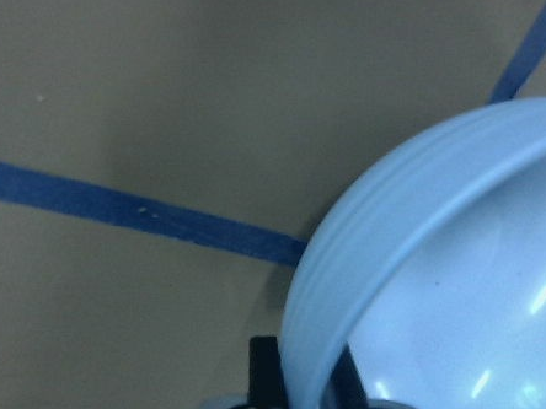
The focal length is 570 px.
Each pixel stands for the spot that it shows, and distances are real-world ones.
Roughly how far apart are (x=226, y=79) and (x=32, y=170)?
0.186ft

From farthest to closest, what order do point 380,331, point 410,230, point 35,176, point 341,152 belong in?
point 380,331 > point 341,152 > point 35,176 > point 410,230

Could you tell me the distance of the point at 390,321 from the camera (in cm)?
19.8

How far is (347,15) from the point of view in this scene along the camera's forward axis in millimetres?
156

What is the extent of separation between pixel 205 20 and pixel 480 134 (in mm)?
73

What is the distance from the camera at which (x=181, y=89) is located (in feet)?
0.491

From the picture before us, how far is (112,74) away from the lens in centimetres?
14.2

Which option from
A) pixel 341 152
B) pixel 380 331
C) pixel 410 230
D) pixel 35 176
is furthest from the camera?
pixel 380 331

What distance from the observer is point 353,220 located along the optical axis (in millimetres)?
140

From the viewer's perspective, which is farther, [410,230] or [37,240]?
[37,240]

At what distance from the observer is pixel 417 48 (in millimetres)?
169

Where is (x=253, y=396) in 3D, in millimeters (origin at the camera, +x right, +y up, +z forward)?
(-4, -43, 129)

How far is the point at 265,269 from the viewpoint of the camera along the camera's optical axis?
0.621ft

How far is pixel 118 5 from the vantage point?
13.4cm

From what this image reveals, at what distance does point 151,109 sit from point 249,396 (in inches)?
3.00

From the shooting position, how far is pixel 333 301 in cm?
13.0

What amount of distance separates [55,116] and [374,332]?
12.4 cm

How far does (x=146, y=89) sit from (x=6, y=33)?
0.116 feet

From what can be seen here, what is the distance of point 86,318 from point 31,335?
0.056 feet

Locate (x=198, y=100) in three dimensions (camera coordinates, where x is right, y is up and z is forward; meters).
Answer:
(-0.020, 0.028, 0.153)

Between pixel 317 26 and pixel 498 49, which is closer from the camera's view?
pixel 317 26

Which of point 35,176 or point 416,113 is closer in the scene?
point 35,176

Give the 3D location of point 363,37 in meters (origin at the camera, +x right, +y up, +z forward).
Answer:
(0.025, 0.047, 0.161)
